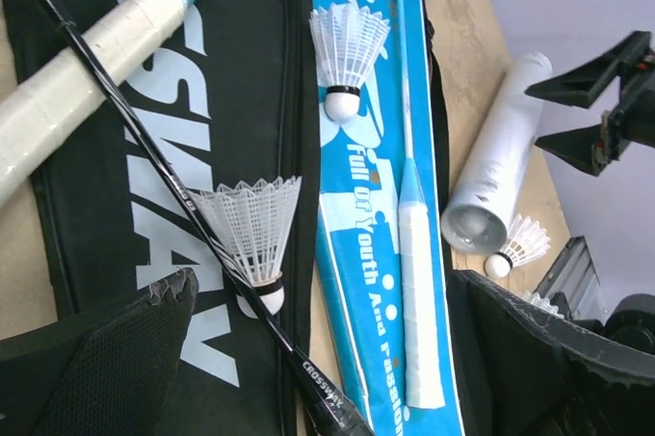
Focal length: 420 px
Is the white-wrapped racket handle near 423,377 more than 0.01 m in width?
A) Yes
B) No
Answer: A) Yes
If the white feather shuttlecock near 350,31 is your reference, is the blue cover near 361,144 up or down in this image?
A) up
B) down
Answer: B) down
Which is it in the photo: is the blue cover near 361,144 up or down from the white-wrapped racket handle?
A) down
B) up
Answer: B) up
